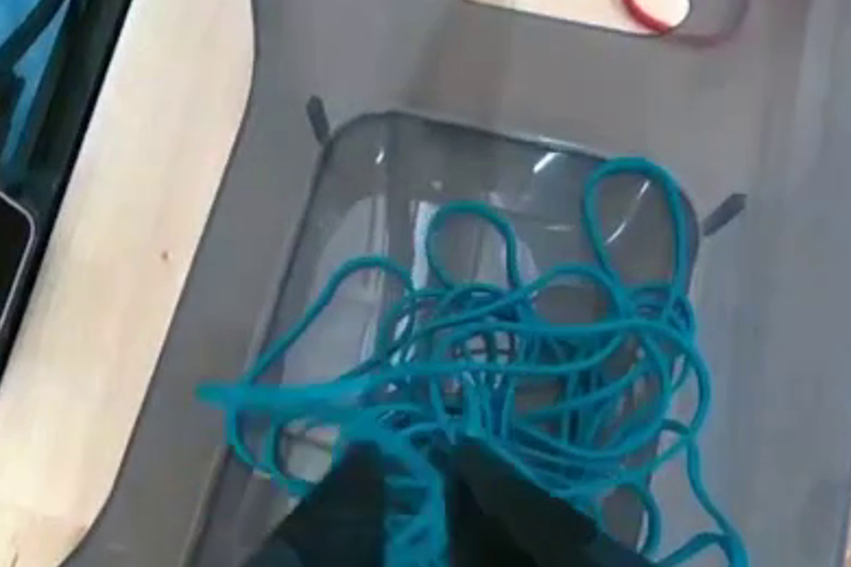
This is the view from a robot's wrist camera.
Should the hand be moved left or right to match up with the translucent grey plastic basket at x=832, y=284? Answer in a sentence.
For alignment with the translucent grey plastic basket at x=832, y=284, the direction of travel is right.

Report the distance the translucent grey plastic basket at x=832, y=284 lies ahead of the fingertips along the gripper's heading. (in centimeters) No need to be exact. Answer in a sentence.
Along the gripper's pointing direction, the translucent grey plastic basket at x=832, y=284 lies ahead of the fingertips by 11cm.

